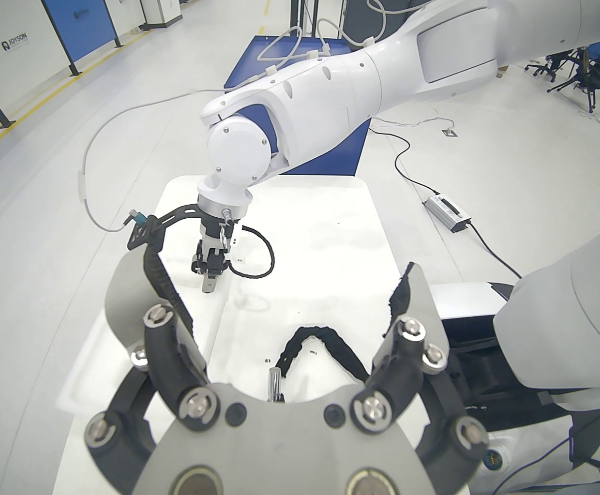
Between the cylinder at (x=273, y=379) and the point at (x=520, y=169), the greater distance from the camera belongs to the point at (x=520, y=169).
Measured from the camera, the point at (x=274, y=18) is 13.7 feet away.
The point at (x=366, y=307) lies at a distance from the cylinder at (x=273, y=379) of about 0.7 feet.
